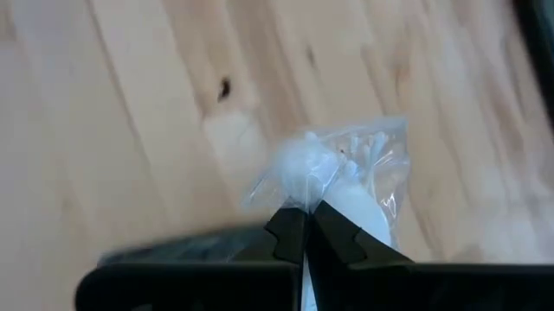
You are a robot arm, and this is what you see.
Say the depth of the spot at pixel (35,209). Round it.
Relative to the camera, the spot at pixel (35,209) sits at a depth of 16 cm.
The spot at pixel (525,176) is less than 60 cm from camera, true? (yes/no)
Yes
Which of the two, the spot at pixel (370,128) or the spot at pixel (250,106), is further from the camera?
Between the spot at pixel (370,128) and the spot at pixel (250,106), the more distant from the lens is the spot at pixel (370,128).
Of the spot at pixel (506,225) and the spot at pixel (277,66), is the latter farther from the camera? (yes/no)
No
Quick one: depth of the spot at pixel (261,32)? Round it.
The depth of the spot at pixel (261,32) is 22 cm.
